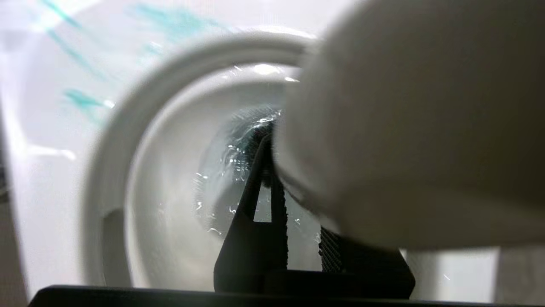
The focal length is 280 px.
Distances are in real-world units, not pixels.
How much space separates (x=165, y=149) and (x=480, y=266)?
32.4 centimetres

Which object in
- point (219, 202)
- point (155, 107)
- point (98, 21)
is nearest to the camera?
point (98, 21)

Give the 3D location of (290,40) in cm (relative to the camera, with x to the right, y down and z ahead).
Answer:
(1.5, -8.9, 21.4)

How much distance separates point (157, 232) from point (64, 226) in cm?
10.5

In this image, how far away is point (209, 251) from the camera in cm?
35.8

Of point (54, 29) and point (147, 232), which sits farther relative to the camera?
point (147, 232)

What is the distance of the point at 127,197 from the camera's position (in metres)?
0.28

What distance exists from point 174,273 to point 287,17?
298 millimetres

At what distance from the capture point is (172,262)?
1.051ft

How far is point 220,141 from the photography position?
1.189 feet

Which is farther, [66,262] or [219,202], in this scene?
[219,202]

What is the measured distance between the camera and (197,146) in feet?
1.10

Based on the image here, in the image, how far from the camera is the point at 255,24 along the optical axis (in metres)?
0.21

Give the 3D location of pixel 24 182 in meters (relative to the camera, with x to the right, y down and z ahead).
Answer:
(-0.197, 0.024, 0.215)

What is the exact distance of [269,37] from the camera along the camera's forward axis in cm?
21.4

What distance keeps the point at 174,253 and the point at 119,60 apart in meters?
0.22

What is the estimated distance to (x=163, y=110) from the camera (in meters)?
0.27

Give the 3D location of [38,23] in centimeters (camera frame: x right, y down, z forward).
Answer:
(-18.2, -10.1, 21.1)

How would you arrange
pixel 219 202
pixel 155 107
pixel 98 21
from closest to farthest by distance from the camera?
pixel 98 21 < pixel 155 107 < pixel 219 202

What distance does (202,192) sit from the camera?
35.6cm

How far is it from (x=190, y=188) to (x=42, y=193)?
0.496ft

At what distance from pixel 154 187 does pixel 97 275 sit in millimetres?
102

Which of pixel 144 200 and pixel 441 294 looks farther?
pixel 144 200
